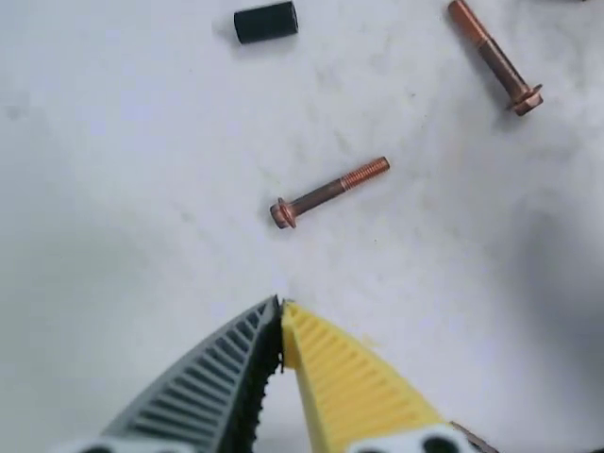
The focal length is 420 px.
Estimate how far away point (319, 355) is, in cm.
10.1
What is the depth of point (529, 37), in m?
0.227
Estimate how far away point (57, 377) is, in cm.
28.3
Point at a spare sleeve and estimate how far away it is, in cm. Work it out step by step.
Pixel: (266, 21)
Endpoints: (235, 29), (297, 17)
Apparent size = √((297 - 235)² + (29 - 17)²) = 63 px
Real size ≈ 3.4 cm
Distance = focal length · real size / apparent size = 420 · 3.4 / 63 = 22.7 cm
